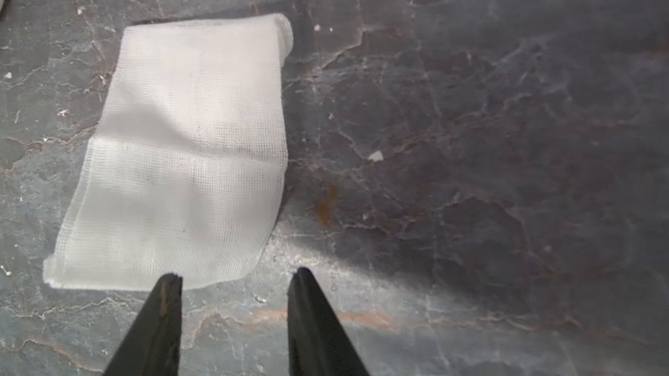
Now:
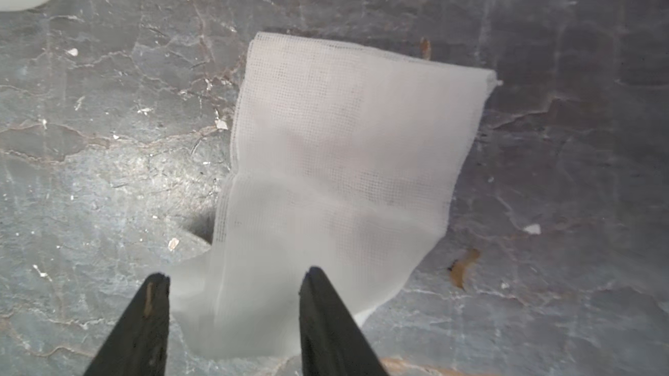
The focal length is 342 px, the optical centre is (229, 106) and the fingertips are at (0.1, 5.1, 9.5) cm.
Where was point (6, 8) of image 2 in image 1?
out of view
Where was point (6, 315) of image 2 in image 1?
out of view
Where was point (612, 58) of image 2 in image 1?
out of view
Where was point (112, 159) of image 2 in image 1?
[45, 159]
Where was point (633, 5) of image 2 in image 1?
out of view
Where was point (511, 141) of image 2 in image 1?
[338, 77]
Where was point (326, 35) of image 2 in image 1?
[180, 18]
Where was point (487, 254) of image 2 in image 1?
[344, 188]
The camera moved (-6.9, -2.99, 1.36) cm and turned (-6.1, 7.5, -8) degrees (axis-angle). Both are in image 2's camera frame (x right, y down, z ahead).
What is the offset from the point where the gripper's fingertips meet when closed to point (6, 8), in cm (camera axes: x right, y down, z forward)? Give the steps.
In image 1: out of view, so can't triangulate
Depth by eye ≈ 13.3 cm
Right of the camera ≈ -8.7 cm
Down from the camera ≈ -3.5 cm
From the fingertips = (right, down, depth) - fingertips = (-8.7, -3.5, 13.3) - (0.1, 5.1, 9.5) = (-8.8, -8.6, 3.8) cm
Between the fingers? no
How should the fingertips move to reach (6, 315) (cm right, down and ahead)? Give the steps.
In image 1: out of view, so can't triangulate
Depth by eye ≈ 18.1 cm
Right of the camera ≈ -11.8 cm
Down from the camera ≈ 10.4 cm
From the fingertips = (right, down, depth) - fingertips = (-11.8, 10.4, 18.1) - (0.1, 5.1, 9.5) = (-11.9, 5.3, 8.6) cm
Between the fingers? no
